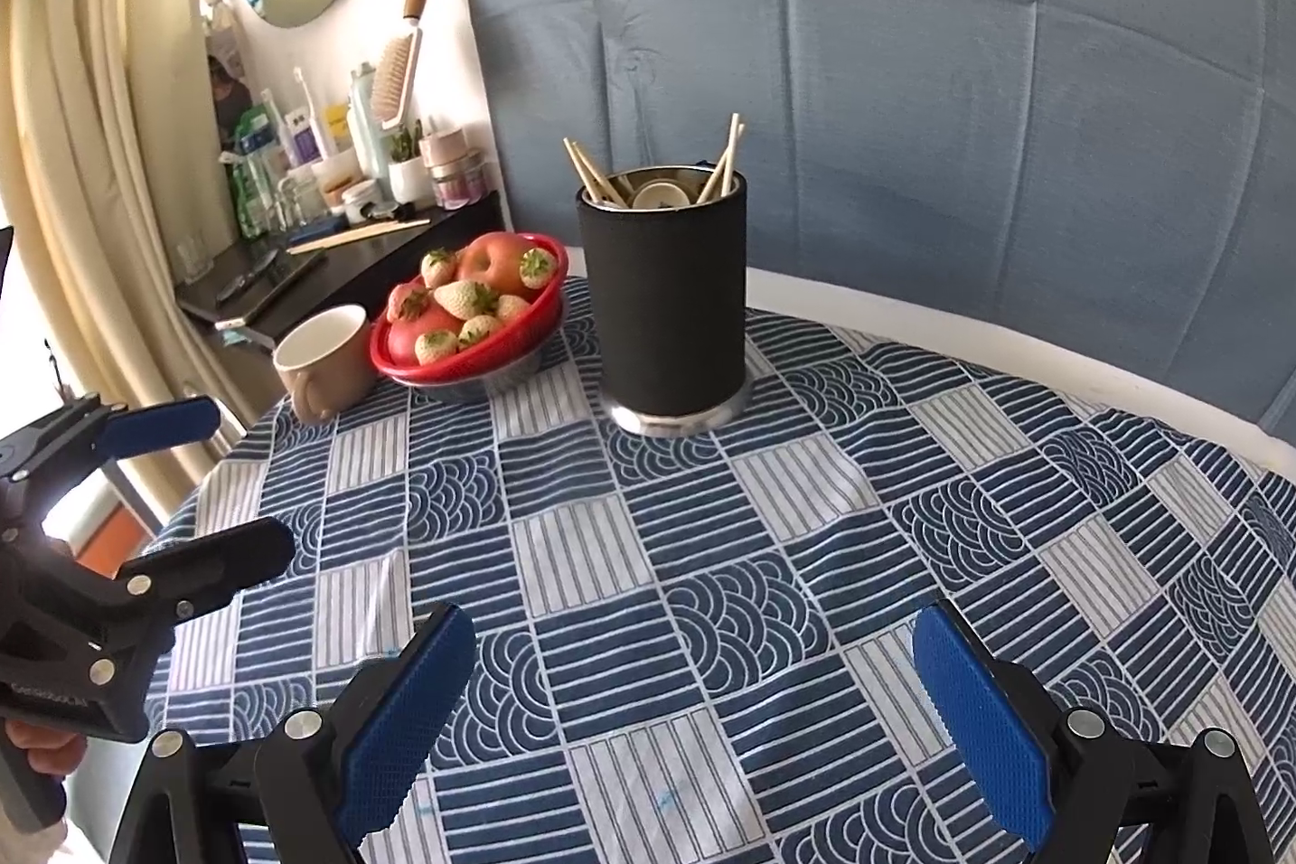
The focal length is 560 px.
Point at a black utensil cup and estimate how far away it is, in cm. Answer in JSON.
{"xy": [666, 274], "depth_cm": 30.9}
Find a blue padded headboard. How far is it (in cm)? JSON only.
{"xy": [1093, 102], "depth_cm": 27.8}
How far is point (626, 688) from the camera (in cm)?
25.8
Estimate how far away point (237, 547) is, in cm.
10.7
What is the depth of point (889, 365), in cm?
42.3
